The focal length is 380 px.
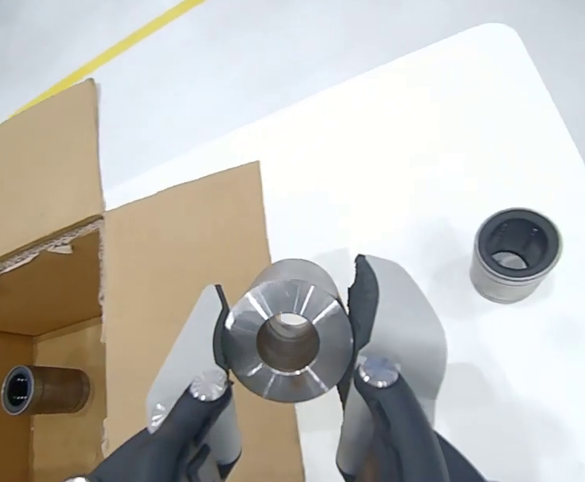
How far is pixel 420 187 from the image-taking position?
35.8 cm

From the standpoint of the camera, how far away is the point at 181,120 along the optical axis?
1.553 metres

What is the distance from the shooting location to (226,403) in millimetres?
82

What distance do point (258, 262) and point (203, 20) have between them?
1858 millimetres

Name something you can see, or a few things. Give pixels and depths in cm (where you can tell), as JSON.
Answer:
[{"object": "dark cylindrical sleeve", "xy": [42, 390], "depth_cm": 36.1}, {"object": "black inner ring", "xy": [515, 269]}]

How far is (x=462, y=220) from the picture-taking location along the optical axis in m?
0.330

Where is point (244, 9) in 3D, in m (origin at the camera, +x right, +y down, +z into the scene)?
(-0.207, -0.950, 1.641)

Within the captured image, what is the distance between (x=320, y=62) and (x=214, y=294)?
1.390 meters

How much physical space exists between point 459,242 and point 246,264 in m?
0.206

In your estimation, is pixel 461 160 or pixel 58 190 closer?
pixel 58 190

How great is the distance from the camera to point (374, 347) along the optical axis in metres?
0.083

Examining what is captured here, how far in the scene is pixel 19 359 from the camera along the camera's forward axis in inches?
17.82

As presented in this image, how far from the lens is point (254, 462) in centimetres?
17.0

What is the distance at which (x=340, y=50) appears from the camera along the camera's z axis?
1331mm

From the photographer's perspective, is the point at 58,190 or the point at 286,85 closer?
the point at 58,190

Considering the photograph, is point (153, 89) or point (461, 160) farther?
point (153, 89)

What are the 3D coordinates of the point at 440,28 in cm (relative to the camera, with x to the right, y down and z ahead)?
(44.3, -64.6, 118.8)

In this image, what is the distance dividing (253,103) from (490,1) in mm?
810
